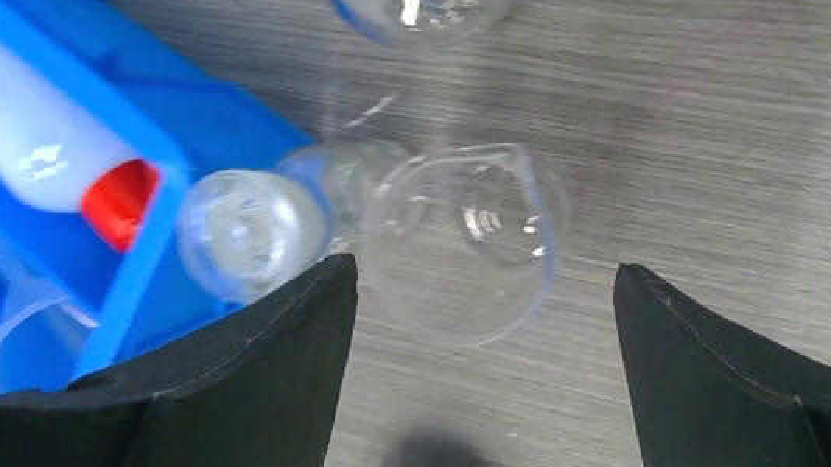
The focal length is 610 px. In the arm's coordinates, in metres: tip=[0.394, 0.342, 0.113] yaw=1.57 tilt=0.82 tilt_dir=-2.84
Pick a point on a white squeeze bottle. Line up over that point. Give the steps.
White squeeze bottle: at (61, 162)
Spot straight below the gripper: (557, 229)
Offset right in the picture: about -0.183 m
Offset up in the picture: about 0.024 m
Picture right, in the arm's axes = (cos(yaw), sin(yaw)) = (cos(1.57), sin(1.57)) = (0.001, 1.000)
Picture up, in the arm's axes = (-sin(yaw), cos(yaw)) = (-1.000, 0.001)
Move = offset right * picture right + offset up * picture up = -0.183 * (0.001, 1.000) + 0.024 * (-1.000, 0.001) = (-0.024, -0.183) m
New position = tip + move = (0.394, 0.342) + (-0.024, -0.183) = (0.370, 0.159) m
Length of the move = sqrt((-0.024)^2 + (-0.183)^2) = 0.185 m
Lined up before moving (within 0.02 m)? 0.185 >= 0.02, so no
